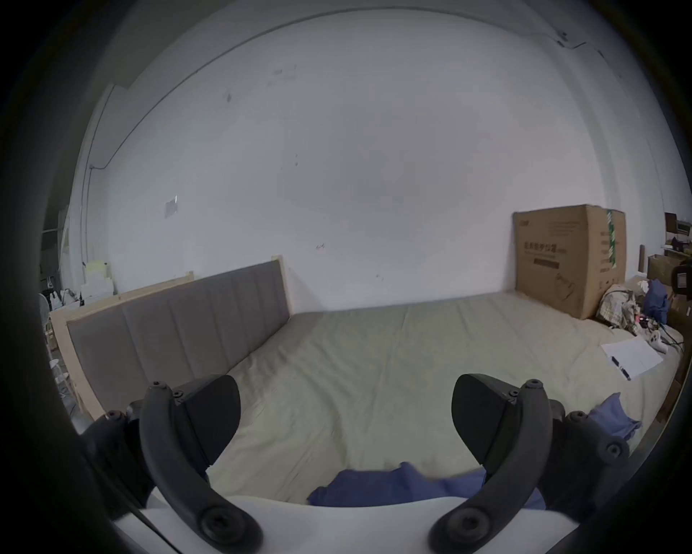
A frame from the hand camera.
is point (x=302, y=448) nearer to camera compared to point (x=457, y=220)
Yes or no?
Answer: yes
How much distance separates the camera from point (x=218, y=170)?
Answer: The camera is 1211 millimeters from point (x=218, y=170).
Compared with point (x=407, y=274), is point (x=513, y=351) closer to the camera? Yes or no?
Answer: yes
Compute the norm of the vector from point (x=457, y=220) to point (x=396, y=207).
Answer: That's roughly 369 millimeters.
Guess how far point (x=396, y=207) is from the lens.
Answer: Somewhere near 1095 millimeters.
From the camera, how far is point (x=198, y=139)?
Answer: 1184 millimeters, roughly.
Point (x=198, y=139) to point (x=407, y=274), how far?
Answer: I'd say 2014 millimeters.
